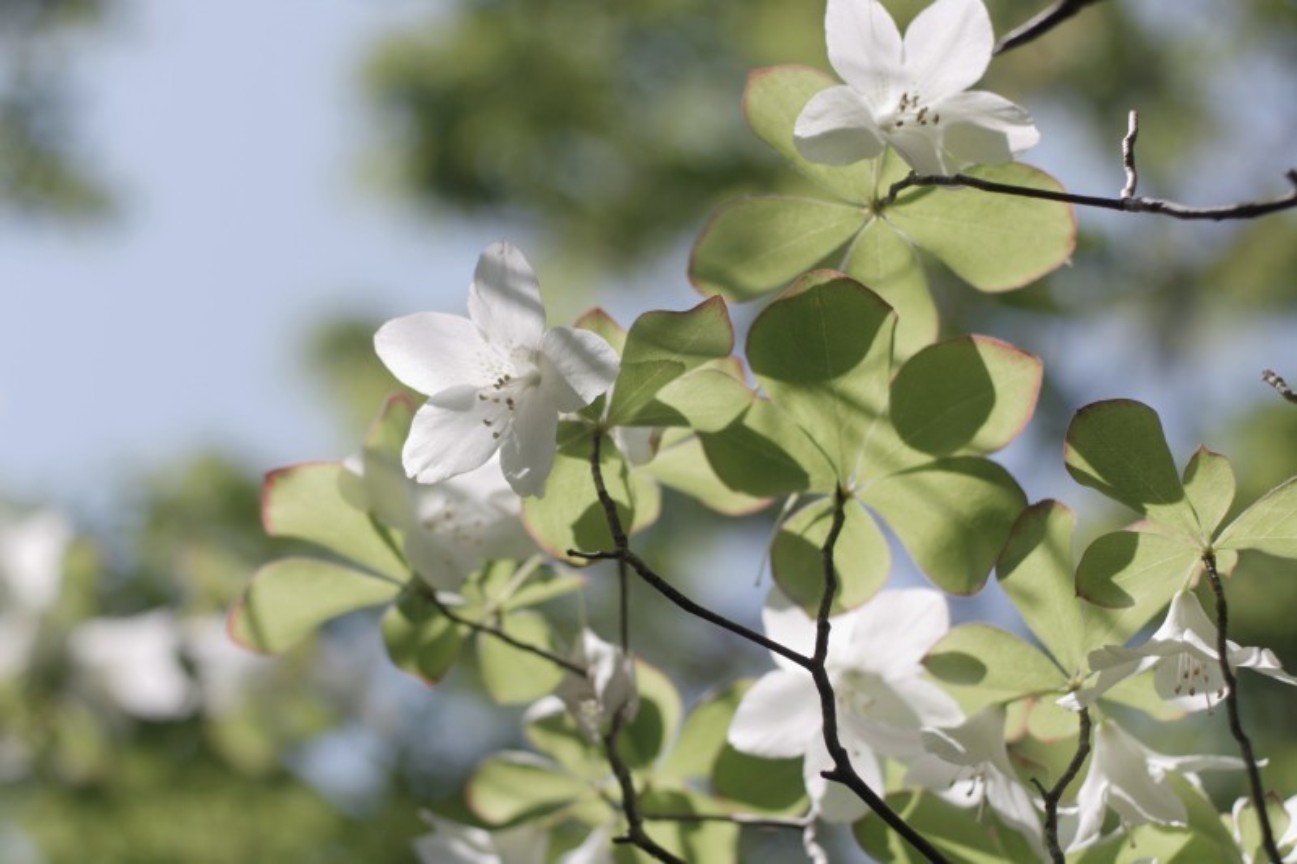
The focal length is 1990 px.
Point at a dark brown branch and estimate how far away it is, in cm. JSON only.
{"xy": [830, 699], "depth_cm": 33.9}
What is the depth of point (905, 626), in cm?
40.3
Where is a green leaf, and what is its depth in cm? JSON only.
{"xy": [827, 362], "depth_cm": 37.6}
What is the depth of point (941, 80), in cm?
38.3
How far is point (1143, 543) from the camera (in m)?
0.359
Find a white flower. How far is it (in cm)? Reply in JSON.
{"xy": [492, 376], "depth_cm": 37.7}
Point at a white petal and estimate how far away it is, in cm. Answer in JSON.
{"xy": [435, 352], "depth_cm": 37.9}
